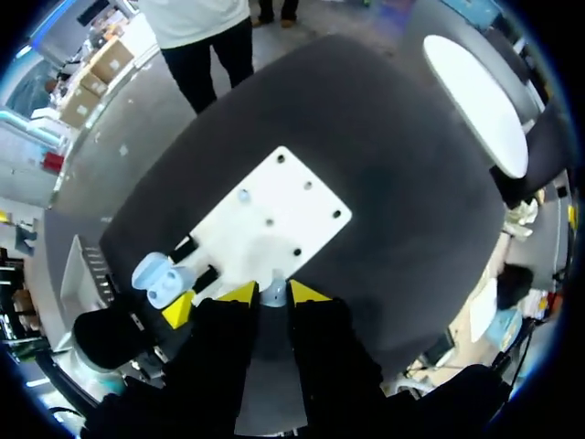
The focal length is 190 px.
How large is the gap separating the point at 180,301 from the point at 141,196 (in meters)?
0.30

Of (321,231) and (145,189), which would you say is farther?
(145,189)

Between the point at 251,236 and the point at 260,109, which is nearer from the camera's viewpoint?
the point at 251,236

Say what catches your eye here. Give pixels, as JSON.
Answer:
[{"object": "small pale earbud", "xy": [271, 292]}]

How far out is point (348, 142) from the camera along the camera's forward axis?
0.30 m

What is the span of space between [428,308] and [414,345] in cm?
7.7

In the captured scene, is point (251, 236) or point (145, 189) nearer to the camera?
point (251, 236)

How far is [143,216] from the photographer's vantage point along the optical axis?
322 mm

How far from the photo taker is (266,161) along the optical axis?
306 millimetres

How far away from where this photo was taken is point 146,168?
1197 mm

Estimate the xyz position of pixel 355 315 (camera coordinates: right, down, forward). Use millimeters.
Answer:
(117, 161, 260)

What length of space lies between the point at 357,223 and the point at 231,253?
0.651 ft

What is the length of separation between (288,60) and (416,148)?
12.77 inches

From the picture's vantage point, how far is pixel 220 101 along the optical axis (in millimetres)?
338

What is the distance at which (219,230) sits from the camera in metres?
0.29

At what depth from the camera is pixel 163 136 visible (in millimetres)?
1216

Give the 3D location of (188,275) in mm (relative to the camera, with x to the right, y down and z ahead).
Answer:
(-85, 57, 156)

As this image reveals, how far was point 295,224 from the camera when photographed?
0.928 ft
